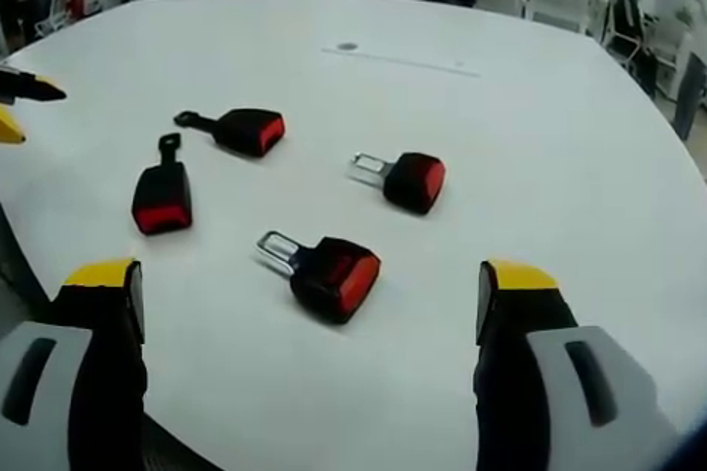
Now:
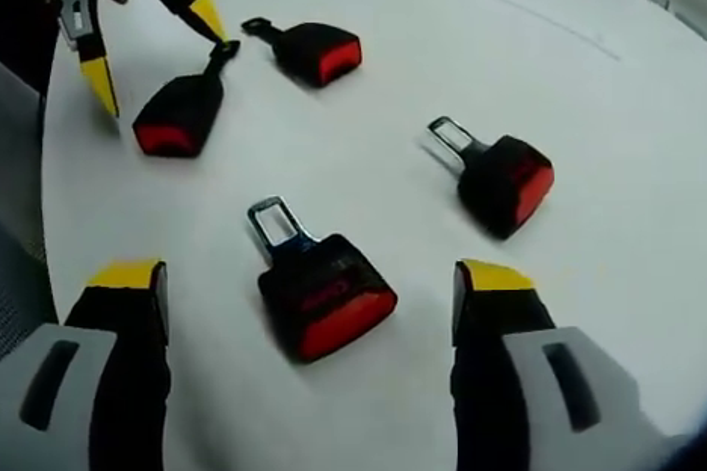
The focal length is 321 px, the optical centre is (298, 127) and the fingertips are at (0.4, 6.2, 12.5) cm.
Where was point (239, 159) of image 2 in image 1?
[224, 219]
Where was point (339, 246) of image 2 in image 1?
[331, 243]
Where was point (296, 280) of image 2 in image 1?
[314, 271]
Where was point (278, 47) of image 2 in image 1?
[217, 133]
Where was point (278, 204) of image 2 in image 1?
[275, 233]
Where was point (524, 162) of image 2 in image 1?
[422, 165]
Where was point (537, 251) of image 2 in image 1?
[451, 215]
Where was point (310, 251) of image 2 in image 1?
[313, 253]
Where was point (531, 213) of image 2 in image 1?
[437, 194]
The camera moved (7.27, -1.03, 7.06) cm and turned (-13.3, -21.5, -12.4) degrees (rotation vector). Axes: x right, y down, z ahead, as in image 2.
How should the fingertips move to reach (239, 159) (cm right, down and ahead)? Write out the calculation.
Match in image 1: (224, 219)
Lens distortion: small
Corrected for the turn = (224, 219) rotated by (13.3, 21.5, 12.4) degrees = (337, 137)
Disparity in x = 337 - 239 = 98 px
Pixels from centre = 337 - 298 = 39 px
Depth = (focal length * move right - pixels from centre * move ahead) / disparity = (321 * 7.27 - 39 * 7.06) / 98 = (2333.67 - 275.34) / 98 = 2058.33 / 98 = 21.0 cm
Right of the camera = (x - centre x) * depth / focal length = (239 - 298) * 21.0 / 321 = -3.9 cm
Down from the camera = (y - centre y) * depth / focal length = (159 - 127) * 21.0 / 321 = 2.1 cm
From the fingertips = (right, down, depth) - fingertips = (-3.9, 2.1, 21.0) - (0.4, 6.2, 12.5) = (-4.3, -4.1, 8.5) cm
If I closed now, would that point be between the fingertips? no
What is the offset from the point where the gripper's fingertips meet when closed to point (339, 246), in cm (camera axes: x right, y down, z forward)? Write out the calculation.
Match in image 1: (331, 243)
Lens distortion: small
Corrected for the turn = (331, 243) rotated by (13.3, 21.5, 12.4) degrees = (437, 189)
Disparity in x = 437 - 339 = 98 px
Pixels from centre = 437 - 298 = 139 px
Depth = (focal length * move right - pixels from centre * move ahead) / disparity = (321 * 7.27 - 139 * 7.06) / 98 = (2333.67 - 981.34) / 98 = 1352.33 / 98 = 13.8 cm
Right of the camera: about 1.9 cm
Down from the camera: about 5.4 cm
From the fingertips = (right, down, depth) - fingertips = (1.9, 5.4, 13.8) - (0.4, 6.2, 12.5) = (1.5, -0.8, 1.3) cm
If I closed now, would that point be between the fingertips? maybe
